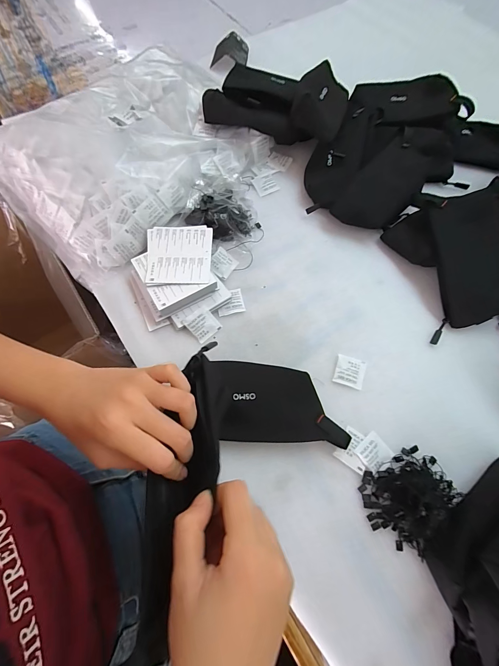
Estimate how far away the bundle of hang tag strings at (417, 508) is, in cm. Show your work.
Edge pixels: (426, 455), (374, 531)
Actual size ≈ 10.3 cm
Size in pixels = √((426 - 374)² + (531 - 455)²) = 92 px
Focal length ≈ 300 px
Depth = focal length × actual size / size in pixels = 300 × 10.3 / 92 = 33.6 cm
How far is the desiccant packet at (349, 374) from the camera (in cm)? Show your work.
Edge pixels: (353, 357), (345, 386)
Actual size ≈ 4.1 cm
Size in pixels = √((353 - 345)² + (386 - 357)²) = 30 px
Depth = focal length × actual size / size in pixels = 300 × 4.1 / 30 = 41.0 cm
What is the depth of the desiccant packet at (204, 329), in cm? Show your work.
Edge pixels: (191, 313), (213, 338)
Actual size ≈ 4.6 cm
Size in pixels = √((213 - 191)² + (338 - 313)²) = 33 px
Depth = focal length × actual size / size in pixels = 300 × 4.6 / 33 = 41.8 cm
